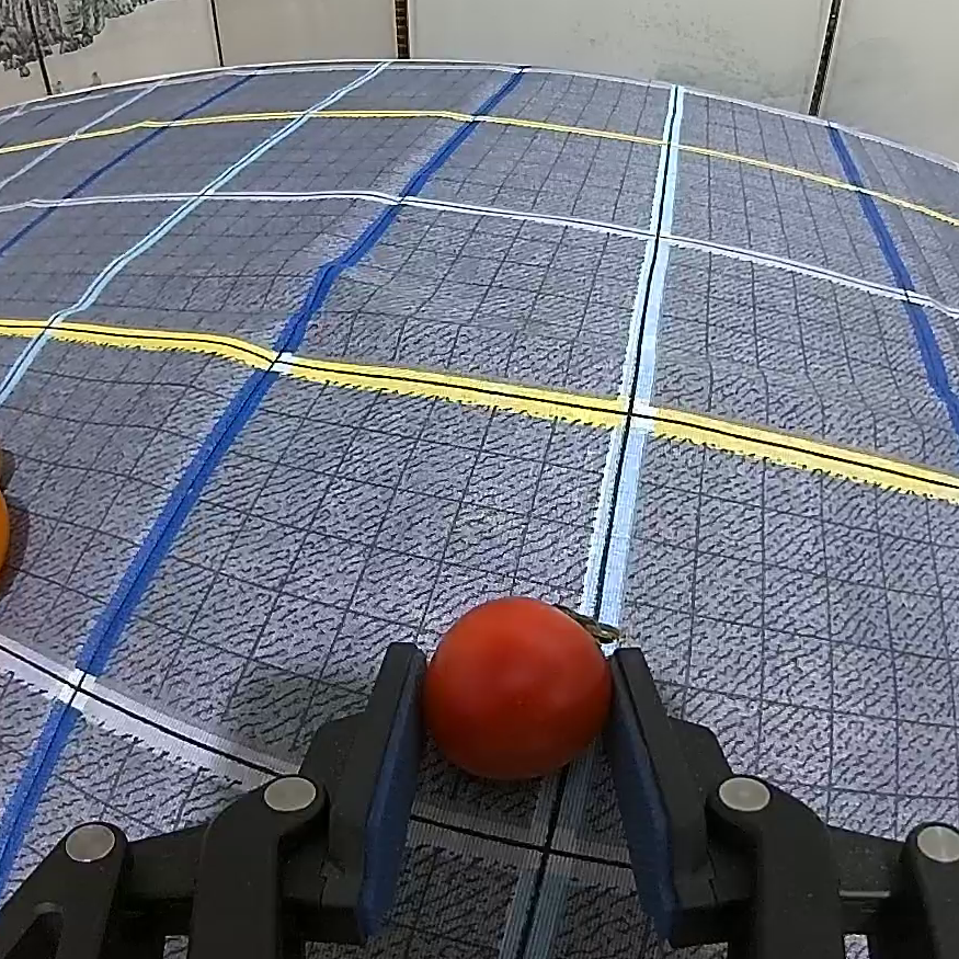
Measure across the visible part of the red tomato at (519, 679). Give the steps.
True size ≈ 3.1 cm
Opposite edges: (505, 781), (531, 598)
Size in the image = √((531 − 505)² + (781 − 598)²) = 185 px
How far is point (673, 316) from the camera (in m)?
0.20
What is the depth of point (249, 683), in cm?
12.6
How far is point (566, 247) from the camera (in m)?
0.23
